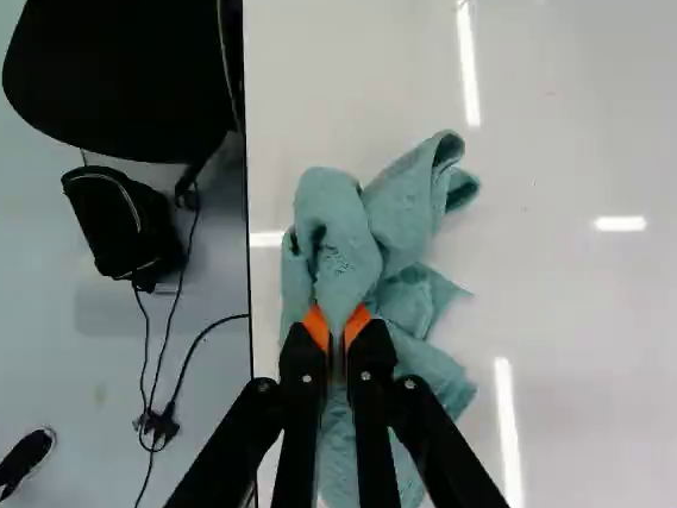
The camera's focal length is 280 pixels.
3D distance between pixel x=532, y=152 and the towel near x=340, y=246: 7.7 inches
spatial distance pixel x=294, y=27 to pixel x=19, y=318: 56.9 inches
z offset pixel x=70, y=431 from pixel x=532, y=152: 28.2 inches
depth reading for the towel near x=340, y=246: 5.6 inches
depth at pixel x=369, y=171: 9.2 inches
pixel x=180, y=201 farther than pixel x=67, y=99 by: 20.9 inches
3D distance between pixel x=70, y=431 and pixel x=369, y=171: 54.8 inches
